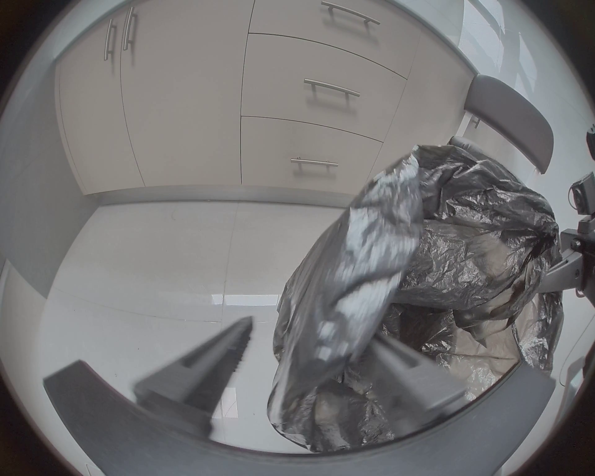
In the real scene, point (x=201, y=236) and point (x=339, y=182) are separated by 20.3 inches, point to point.
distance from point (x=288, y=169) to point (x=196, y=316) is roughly 19.6 inches
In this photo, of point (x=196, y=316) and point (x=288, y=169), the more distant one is point (x=288, y=169).
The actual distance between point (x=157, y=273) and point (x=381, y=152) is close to 31.9 inches.
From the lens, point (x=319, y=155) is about 18.7 inches away.
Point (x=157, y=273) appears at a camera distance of 14.3 inches.
